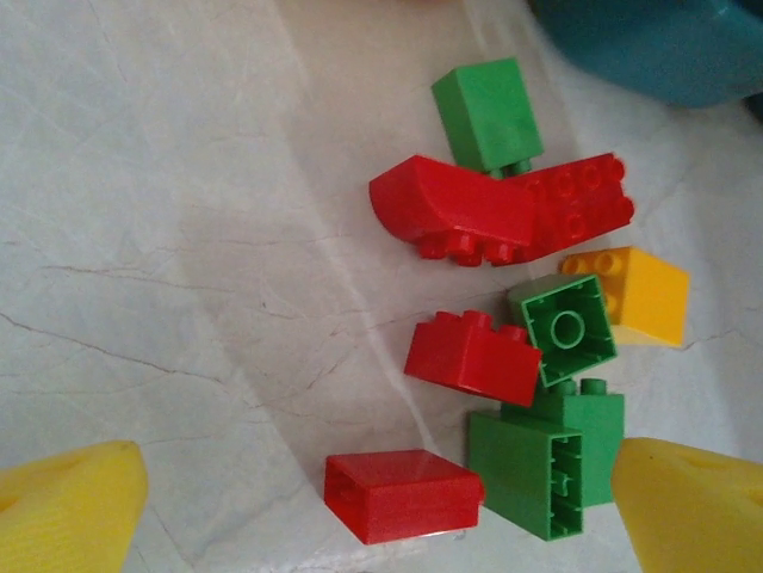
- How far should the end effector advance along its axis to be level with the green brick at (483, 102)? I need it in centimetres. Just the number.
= 11.4
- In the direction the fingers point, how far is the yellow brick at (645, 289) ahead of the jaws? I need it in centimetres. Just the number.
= 9.3
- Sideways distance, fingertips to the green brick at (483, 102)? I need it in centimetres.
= right: 3.9
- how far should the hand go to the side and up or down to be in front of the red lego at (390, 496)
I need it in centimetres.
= right: 0.4, then down: 3.5
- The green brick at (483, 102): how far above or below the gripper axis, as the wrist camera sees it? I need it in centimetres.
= up: 5.9
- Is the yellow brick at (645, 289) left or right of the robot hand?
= right
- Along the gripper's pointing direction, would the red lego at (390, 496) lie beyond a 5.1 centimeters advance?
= Nope.
